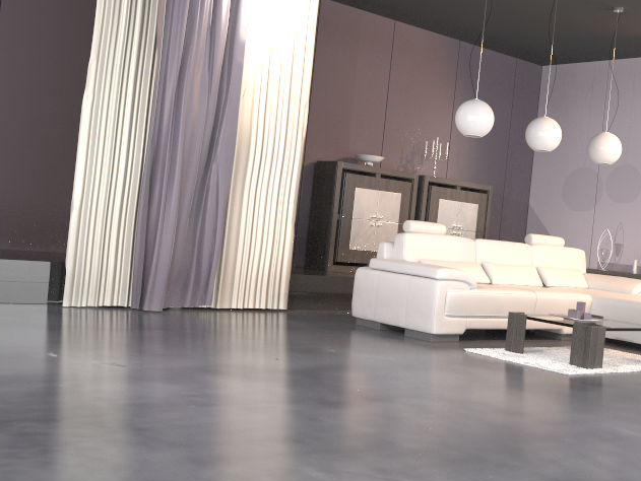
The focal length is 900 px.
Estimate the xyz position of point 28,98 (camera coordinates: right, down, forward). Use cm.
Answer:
(-230, -113, 733)

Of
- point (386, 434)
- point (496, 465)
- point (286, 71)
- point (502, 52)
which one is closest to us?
point (496, 465)

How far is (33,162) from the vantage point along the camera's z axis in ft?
24.3

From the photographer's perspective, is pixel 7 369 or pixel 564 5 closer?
pixel 7 369

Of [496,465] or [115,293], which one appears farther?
[115,293]

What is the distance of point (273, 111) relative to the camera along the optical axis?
7.33 m

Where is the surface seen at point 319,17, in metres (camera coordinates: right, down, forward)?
(-0.01, -2.22, 8.94)

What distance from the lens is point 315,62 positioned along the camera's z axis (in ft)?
29.4

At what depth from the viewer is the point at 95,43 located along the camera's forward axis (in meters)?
6.40

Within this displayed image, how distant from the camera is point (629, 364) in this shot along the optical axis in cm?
599

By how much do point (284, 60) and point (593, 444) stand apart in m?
4.69

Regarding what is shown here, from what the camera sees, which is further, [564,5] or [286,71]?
[564,5]

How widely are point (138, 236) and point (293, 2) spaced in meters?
2.33

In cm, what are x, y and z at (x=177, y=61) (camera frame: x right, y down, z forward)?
(-103, -130, 660)

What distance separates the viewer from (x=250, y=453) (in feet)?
9.69

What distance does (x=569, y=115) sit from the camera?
34.9 ft

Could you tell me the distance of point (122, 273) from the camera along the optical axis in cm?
668

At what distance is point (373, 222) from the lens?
9.02 m

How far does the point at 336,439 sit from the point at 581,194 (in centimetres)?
791

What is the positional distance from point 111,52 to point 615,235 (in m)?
6.12

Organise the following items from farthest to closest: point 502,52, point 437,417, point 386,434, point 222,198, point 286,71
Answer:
point 502,52, point 286,71, point 222,198, point 437,417, point 386,434

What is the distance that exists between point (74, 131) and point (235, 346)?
3.13m

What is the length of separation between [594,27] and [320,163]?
122 inches
